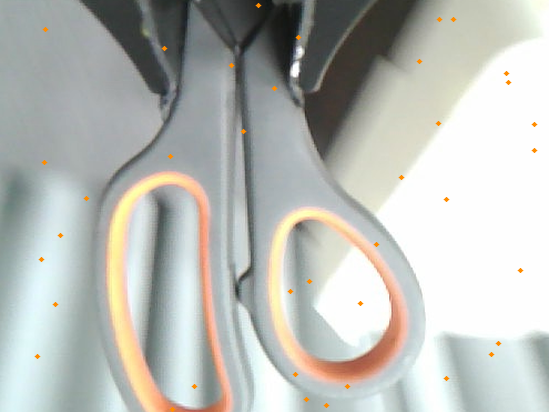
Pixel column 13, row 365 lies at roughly 48.6 cm from the camera.
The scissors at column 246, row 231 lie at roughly 13.4 cm from the camera.
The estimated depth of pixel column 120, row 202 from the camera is 13.0 cm.
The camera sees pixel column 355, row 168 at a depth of 33.4 cm.
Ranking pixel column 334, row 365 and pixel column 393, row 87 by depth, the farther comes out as pixel column 393, row 87.
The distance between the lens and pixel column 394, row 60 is 30.1 cm.
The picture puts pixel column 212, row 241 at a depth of 12.6 cm.
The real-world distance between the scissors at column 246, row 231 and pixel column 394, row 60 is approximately 20.2 cm.
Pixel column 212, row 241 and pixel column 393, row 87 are 20.4 cm apart.
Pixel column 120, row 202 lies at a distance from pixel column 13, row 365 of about 43.3 cm.
